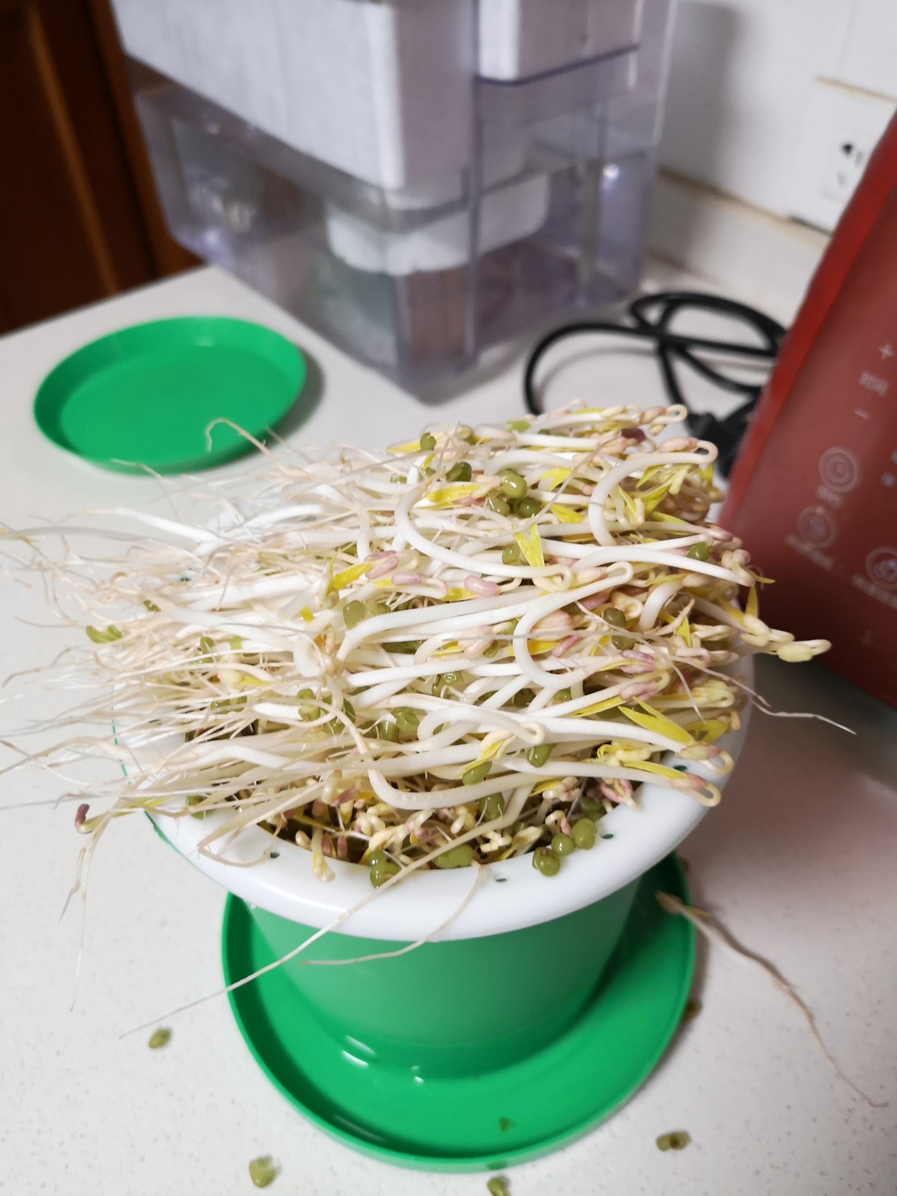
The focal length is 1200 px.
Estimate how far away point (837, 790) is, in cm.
38.5
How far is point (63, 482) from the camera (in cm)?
51.0
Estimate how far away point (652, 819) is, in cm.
26.8
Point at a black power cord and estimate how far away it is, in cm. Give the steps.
Pixel: (682, 353)
Endpoints: (543, 336), (773, 360)
Size in the image = sqrt((773 - 543)**2 + (360 - 336)**2) = 231 px
True size ~ 10.4 cm
Depth = focal length * true size / size in the image = 1200 * 10.4 / 231 = 54.0 cm
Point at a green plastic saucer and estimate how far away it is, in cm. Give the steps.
Pixel: (484, 1097)
Endpoints: (273, 1079), (675, 1029)
Size in the image = sqrt((675 - 273)**2 + (1079 - 1029)**2) = 405 px
True size ~ 11.3 cm
Depth = focal length * true size / size in the image = 1200 * 11.3 / 405 = 33.5 cm
